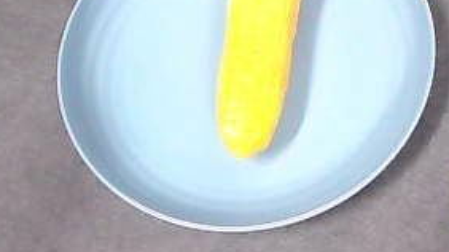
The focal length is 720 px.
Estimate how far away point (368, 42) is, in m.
0.389
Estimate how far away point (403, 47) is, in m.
0.379
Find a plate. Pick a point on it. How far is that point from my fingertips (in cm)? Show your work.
Where the fingertips would meet: at (222, 191), depth ~ 13.4 cm
Plate: at (144, 31), depth ~ 41.7 cm
Ahead = object depth - fingertip depth = 41.7 - 13.4 = 28.3 cm
Right of the fingertips ~ -4.6 cm
Down from the fingertips ~ -3.9 cm
Straight-line distance = sqrt(ahead**2 + right**2 + down**2) = sqrt(28.3**2 + (-4.6)**2 + (-3.9)**2) = 28.9 cm
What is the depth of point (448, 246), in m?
0.335
